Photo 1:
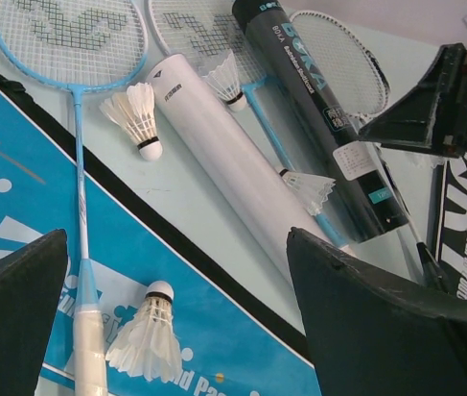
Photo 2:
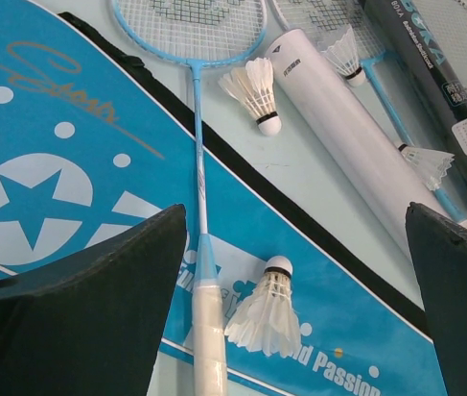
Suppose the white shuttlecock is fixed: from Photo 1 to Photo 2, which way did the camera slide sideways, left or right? left
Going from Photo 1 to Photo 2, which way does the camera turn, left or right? left
